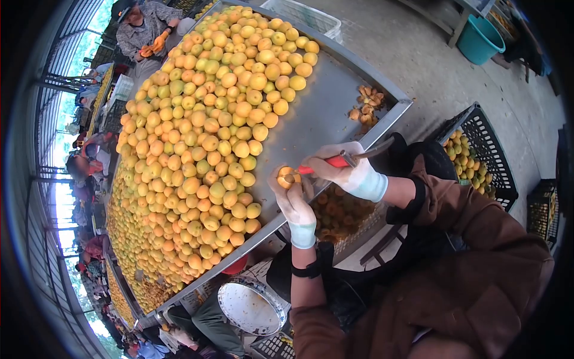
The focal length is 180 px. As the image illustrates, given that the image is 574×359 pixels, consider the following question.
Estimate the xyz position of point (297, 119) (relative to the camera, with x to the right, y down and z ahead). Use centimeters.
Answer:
(1.7, -13.9, 48.6)

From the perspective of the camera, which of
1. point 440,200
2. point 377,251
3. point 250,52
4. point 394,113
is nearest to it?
point 440,200

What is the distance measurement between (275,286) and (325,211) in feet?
1.287

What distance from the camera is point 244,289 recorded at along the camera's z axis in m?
0.767

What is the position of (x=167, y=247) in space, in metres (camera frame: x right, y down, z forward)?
(-0.459, 0.284, 0.525)

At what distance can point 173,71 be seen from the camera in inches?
16.60

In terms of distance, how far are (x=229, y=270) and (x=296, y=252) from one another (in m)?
0.766

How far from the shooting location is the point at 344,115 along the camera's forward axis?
43.1 centimetres

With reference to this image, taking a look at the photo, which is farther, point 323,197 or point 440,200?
point 323,197

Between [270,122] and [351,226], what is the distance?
1.610ft

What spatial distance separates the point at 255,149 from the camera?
48.3 centimetres

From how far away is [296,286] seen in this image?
332 millimetres

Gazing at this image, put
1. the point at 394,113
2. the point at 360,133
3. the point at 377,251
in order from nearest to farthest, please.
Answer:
the point at 394,113 → the point at 360,133 → the point at 377,251

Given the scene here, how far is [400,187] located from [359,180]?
0.266ft

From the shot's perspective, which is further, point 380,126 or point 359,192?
point 380,126

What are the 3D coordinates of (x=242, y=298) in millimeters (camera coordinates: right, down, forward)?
(-241, 634, 730)

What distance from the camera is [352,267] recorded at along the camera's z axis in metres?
0.767

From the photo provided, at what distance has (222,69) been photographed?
47.1cm

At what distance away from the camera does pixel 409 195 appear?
26.2 centimetres

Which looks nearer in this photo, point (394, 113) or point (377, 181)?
point (377, 181)

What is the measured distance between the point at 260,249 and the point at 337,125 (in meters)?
0.762

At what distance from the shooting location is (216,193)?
0.447m

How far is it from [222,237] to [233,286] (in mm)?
461
